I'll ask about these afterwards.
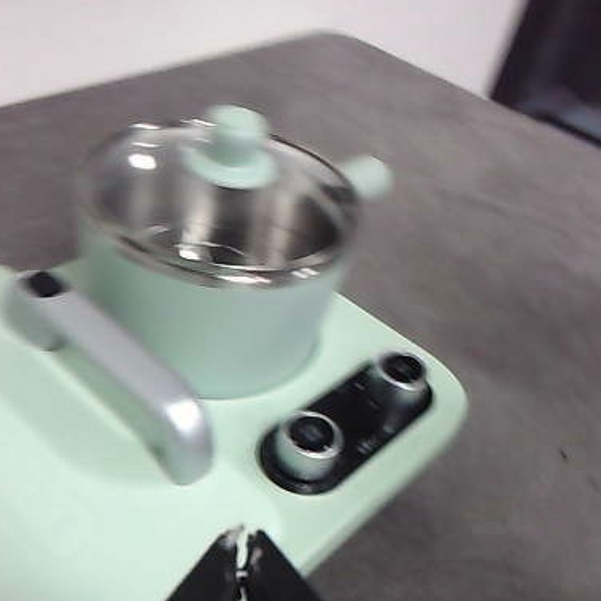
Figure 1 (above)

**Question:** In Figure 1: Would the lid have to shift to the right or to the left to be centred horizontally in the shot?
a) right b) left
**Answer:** a

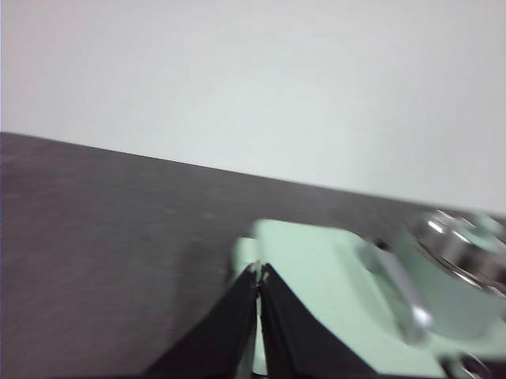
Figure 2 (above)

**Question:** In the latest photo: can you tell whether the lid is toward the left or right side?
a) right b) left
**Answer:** a

